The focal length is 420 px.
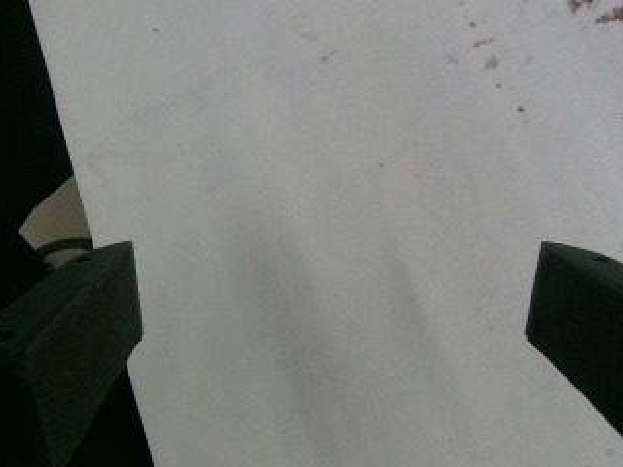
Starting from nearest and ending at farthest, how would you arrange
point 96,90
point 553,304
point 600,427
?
point 553,304, point 600,427, point 96,90

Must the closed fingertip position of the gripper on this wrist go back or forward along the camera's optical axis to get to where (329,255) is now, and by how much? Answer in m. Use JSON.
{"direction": "forward", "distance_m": 0.060}

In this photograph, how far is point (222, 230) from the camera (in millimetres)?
177

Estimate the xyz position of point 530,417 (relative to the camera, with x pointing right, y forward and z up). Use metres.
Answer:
(0.082, 0.161, -0.069)

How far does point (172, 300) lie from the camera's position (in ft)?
0.574

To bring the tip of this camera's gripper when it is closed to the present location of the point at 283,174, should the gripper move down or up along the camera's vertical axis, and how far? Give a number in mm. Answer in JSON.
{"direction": "up", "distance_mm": 31}

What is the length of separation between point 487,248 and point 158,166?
0.141 m

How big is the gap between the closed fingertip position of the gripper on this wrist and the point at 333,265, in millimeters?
60

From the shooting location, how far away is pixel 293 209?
17.6 cm

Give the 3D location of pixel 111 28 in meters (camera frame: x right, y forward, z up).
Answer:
(-0.093, 0.193, 0.096)

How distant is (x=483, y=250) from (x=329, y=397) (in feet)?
0.275

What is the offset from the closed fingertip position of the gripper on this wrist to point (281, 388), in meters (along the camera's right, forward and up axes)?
(-0.016, 0.055, -0.055)

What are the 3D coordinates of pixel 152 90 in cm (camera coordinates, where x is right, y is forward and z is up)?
(-7.2, 18.7, 6.5)

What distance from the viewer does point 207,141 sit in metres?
0.183

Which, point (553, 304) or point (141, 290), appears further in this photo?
point (141, 290)

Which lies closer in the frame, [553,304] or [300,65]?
[553,304]

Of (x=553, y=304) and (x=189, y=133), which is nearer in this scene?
(x=553, y=304)

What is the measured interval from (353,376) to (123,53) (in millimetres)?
175

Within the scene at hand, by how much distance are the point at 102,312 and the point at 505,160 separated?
159mm

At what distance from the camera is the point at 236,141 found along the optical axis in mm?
182

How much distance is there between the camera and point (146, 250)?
0.178 meters

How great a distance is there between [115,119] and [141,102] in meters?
0.014

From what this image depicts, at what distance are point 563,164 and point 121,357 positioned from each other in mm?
172

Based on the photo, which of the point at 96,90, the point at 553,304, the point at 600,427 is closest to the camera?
the point at 553,304

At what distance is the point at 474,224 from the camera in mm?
171

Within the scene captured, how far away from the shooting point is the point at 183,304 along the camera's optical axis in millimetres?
174

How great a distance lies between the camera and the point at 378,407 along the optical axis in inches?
6.47
